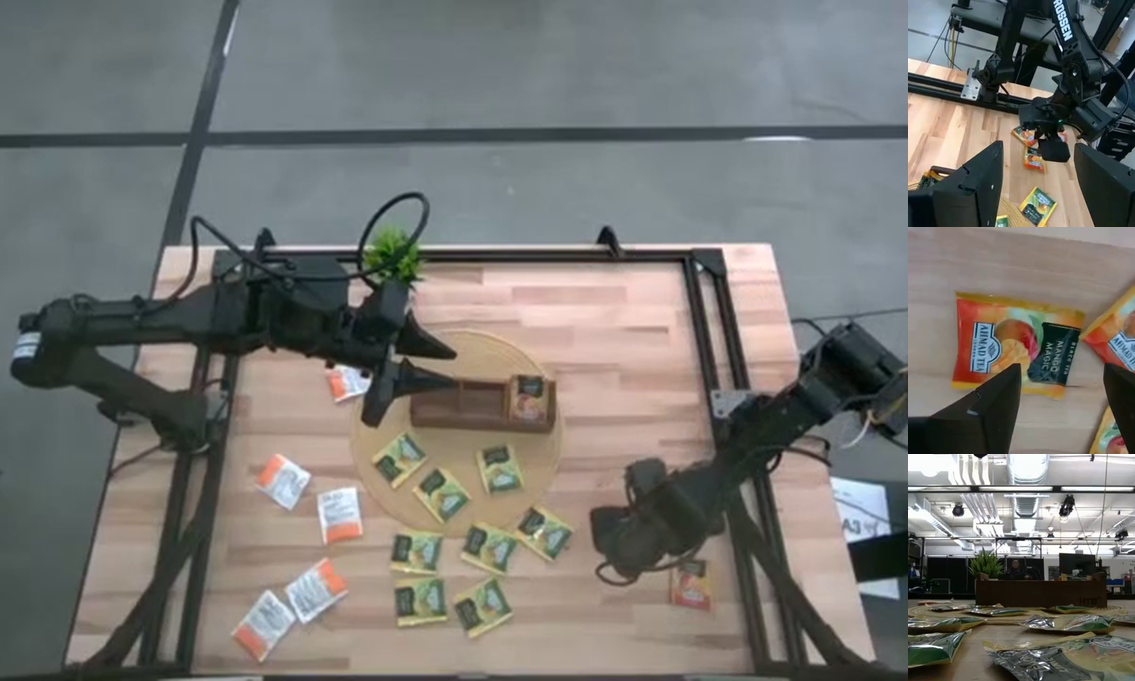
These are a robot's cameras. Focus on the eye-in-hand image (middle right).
Prompt: Do you know how far the fingertips are from the orange mango sachet near x=1015, y=345?
A: 0.058 meters B: 0.085 meters C: 0.039 meters D: 0.026 meters
Response: C

